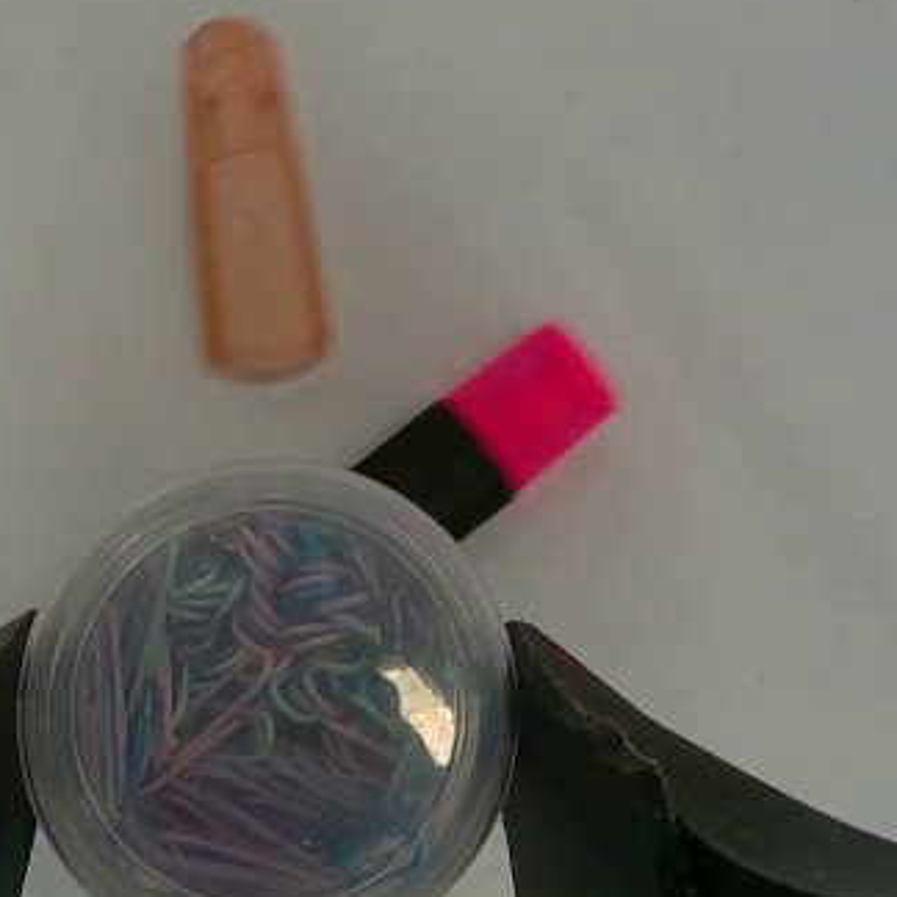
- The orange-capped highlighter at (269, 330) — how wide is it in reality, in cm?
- The width of the orange-capped highlighter at (269, 330) is 2.5 centimetres.
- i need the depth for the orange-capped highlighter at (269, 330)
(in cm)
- From the lens, the orange-capped highlighter at (269, 330) is about 23.4 centimetres away.
